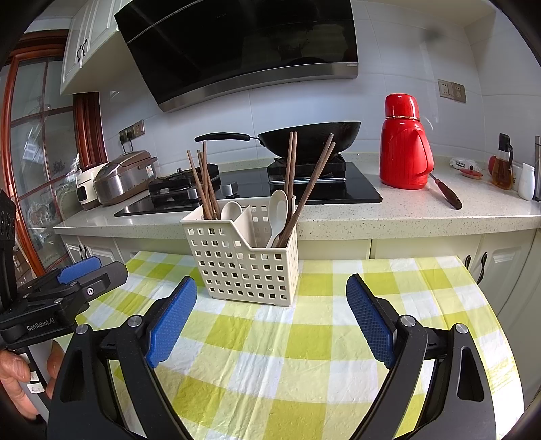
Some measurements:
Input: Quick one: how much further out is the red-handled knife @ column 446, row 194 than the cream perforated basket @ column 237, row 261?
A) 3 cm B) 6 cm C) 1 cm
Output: B)
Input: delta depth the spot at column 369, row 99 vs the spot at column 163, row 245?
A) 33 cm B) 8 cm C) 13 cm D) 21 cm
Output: D)
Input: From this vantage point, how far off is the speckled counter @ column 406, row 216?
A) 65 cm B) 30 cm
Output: B)
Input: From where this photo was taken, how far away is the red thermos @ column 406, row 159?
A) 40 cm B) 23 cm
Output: A)
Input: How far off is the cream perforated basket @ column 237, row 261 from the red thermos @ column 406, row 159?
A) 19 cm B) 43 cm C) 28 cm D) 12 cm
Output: B)
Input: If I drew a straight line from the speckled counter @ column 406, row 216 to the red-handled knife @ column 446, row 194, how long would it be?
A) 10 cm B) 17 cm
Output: B)
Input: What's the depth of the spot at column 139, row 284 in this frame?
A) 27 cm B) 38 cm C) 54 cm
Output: B)
